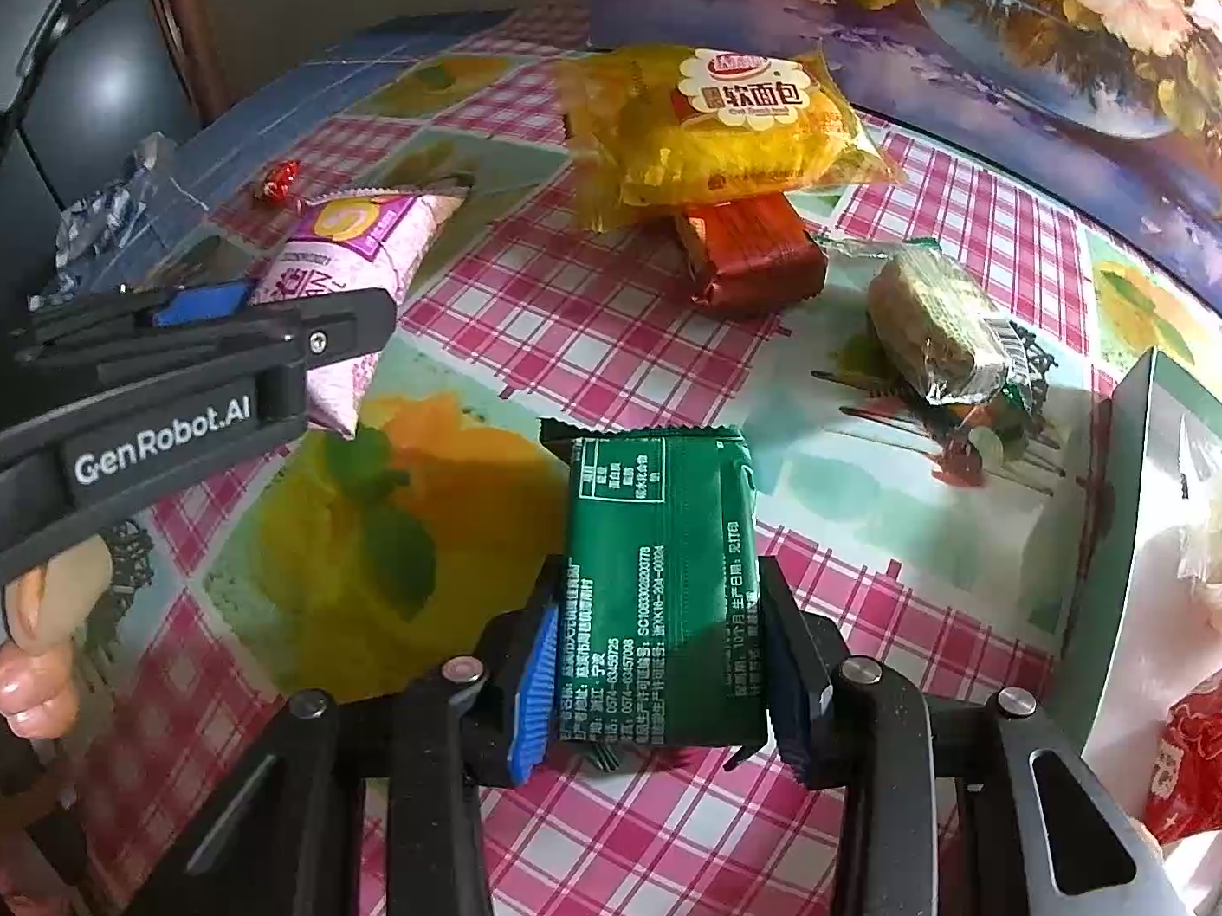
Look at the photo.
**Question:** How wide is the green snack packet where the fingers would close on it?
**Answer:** 1.6 in wide.

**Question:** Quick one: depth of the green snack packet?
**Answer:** Depth: 4.1 in.

